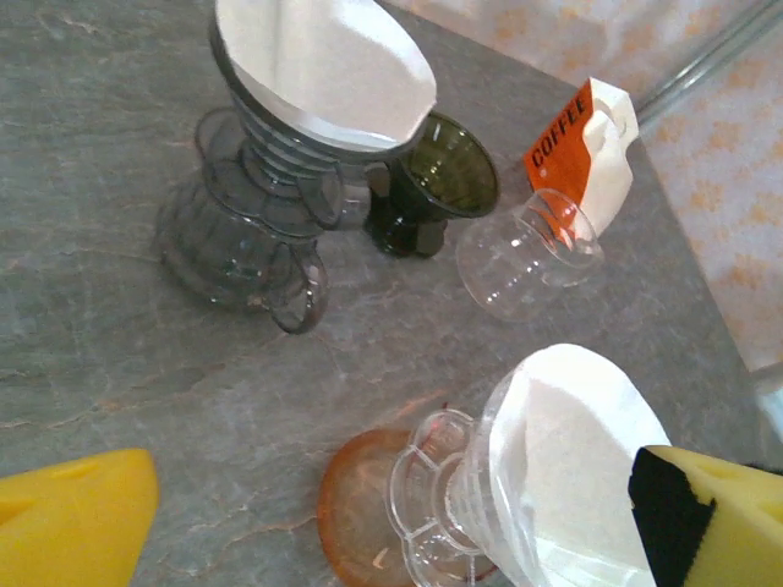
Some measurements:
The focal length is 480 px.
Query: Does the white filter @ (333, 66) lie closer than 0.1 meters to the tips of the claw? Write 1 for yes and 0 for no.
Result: 0
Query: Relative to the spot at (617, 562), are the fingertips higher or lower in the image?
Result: higher
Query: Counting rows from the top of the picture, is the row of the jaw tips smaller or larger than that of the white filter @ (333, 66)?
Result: larger
